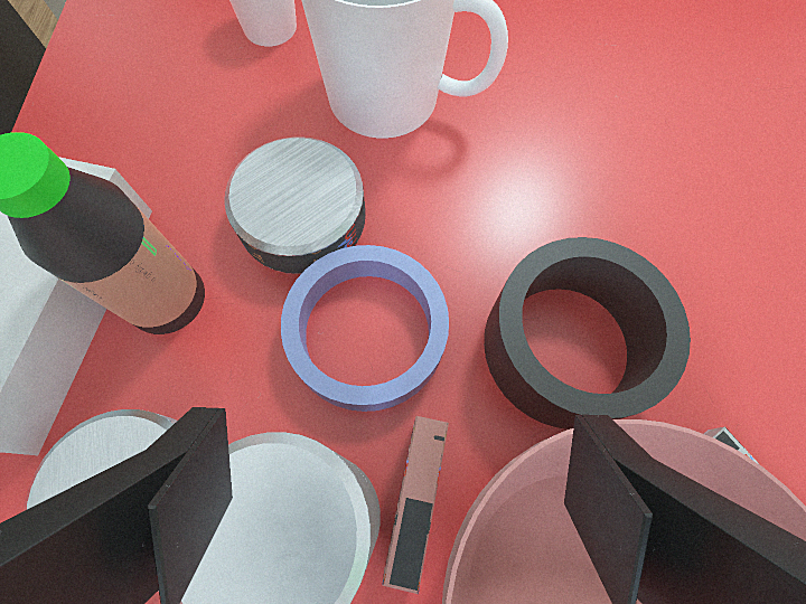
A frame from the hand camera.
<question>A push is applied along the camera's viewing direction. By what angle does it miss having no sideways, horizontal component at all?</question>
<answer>21 deg</answer>
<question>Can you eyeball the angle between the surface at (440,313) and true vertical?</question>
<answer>90 deg</answer>
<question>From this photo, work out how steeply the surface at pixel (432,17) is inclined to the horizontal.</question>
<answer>86 deg</answer>
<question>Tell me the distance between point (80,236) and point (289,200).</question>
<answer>118 millimeters</answer>
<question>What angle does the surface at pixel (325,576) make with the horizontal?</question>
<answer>0 deg</answer>
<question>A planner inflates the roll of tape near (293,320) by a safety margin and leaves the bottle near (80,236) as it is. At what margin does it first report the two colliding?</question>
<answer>57 millimeters</answer>
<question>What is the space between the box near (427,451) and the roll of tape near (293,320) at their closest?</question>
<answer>15 millimeters</answer>
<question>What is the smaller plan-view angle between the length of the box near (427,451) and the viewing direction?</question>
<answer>10 deg</answer>
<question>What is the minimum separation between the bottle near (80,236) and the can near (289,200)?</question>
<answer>33 millimeters</answer>
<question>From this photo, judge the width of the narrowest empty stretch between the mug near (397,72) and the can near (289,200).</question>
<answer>34 millimeters</answer>
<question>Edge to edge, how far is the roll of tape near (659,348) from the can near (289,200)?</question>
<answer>97 millimeters</answer>
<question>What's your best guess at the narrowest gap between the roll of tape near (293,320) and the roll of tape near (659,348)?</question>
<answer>24 millimeters</answer>
